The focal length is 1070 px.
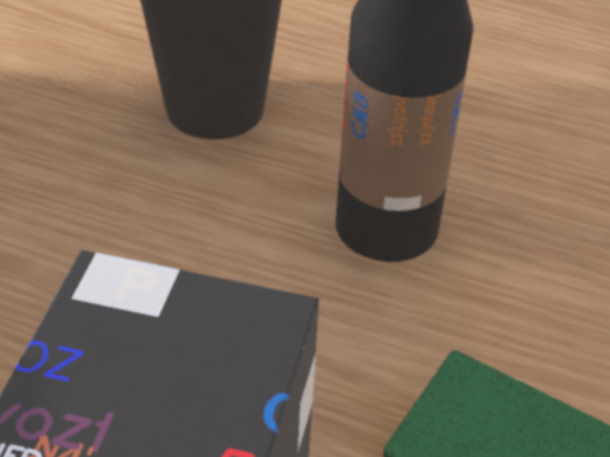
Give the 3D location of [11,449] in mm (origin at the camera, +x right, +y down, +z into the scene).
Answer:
(-72, 55, 266)

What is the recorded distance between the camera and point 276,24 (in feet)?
2.057

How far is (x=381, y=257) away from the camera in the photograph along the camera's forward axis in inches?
23.35

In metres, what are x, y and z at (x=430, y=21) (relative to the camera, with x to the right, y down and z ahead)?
(0.057, -0.095, 0.491)

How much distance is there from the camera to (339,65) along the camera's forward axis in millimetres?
724

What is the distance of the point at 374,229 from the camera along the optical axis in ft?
1.902

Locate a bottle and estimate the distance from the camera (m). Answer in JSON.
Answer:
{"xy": [406, 65], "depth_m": 0.501}

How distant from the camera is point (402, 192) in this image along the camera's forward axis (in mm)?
558

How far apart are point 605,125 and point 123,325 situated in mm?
472

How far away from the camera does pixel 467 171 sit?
65.1cm

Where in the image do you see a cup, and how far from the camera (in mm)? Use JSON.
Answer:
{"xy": [211, 30], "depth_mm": 596}

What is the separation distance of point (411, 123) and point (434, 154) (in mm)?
28

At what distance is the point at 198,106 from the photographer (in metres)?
0.643

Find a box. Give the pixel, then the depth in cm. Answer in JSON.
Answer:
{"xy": [152, 453], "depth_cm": 26.6}

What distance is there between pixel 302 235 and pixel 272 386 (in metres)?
0.328

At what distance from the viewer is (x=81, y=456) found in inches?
10.44
